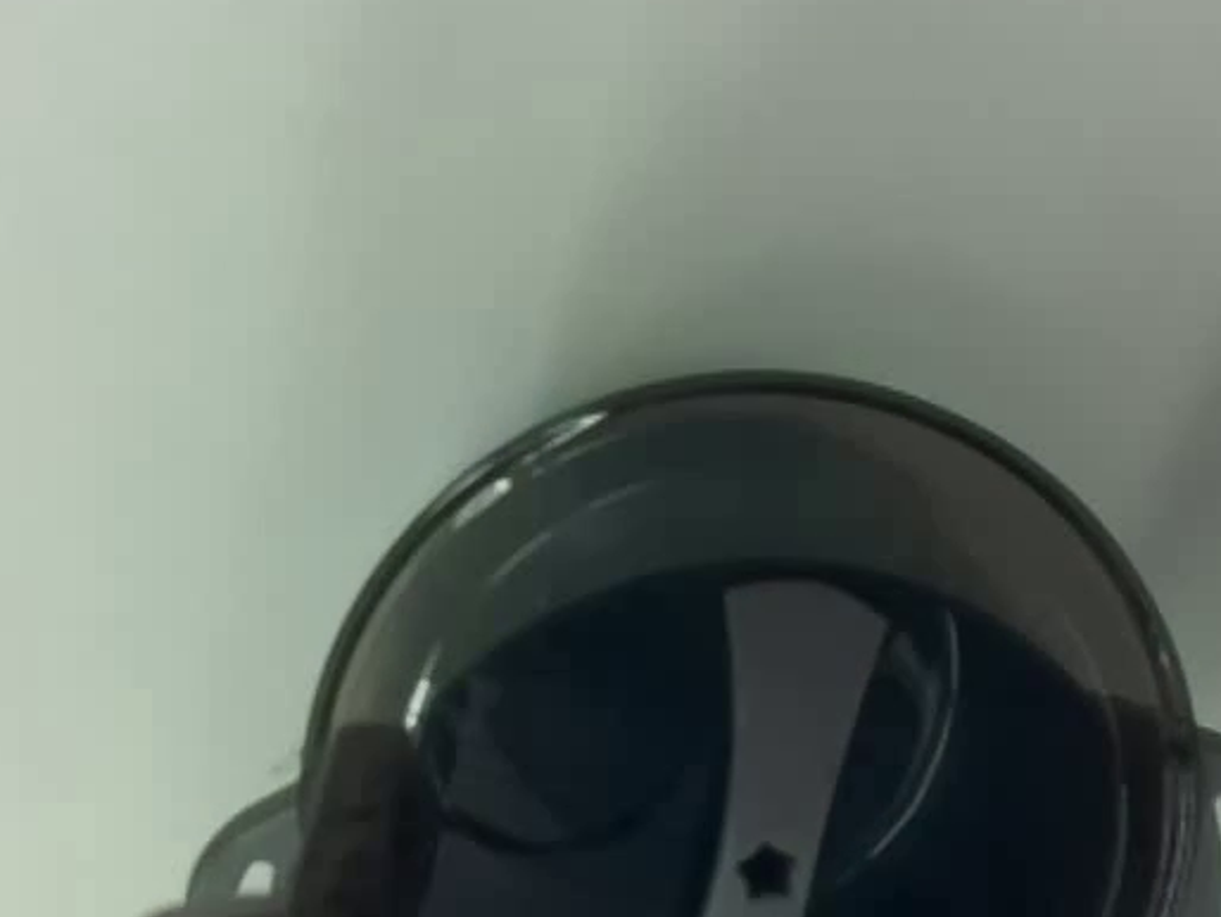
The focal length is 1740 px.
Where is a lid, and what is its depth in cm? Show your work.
Pixel: (770, 747)
Opposite edges: (360, 601), (1179, 878)
Size in the image = √((1179 - 360)² + (878 - 601)²) = 865 px
Physical size ≈ 10.9 cm
Depth = focal length × physical size / size in the image = 1740 × 10.9 / 865 = 21.9 cm
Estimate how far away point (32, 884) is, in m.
0.319
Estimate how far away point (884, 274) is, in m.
0.279
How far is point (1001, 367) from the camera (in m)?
0.285
